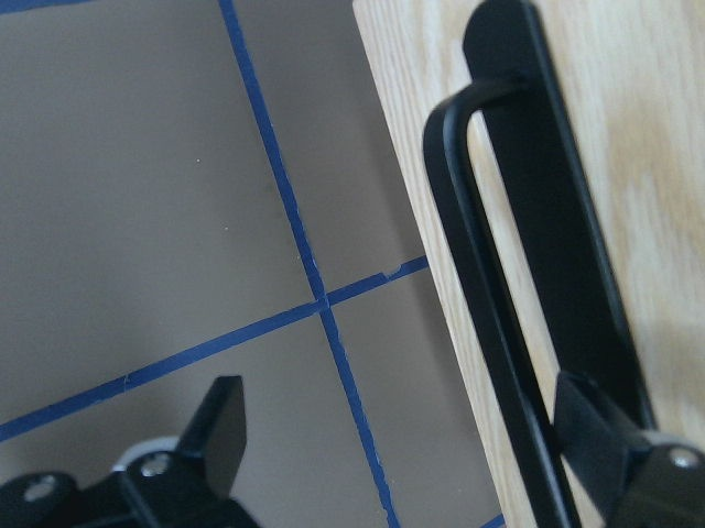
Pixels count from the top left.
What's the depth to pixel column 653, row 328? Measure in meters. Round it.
About 0.16 m
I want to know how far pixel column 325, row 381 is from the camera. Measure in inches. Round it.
About 15 in
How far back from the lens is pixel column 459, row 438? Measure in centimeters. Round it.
About 43 cm
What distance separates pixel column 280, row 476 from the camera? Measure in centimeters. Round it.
About 37 cm
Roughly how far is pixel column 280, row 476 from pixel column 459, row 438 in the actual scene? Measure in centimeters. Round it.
About 15 cm
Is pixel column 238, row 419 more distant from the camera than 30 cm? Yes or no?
No
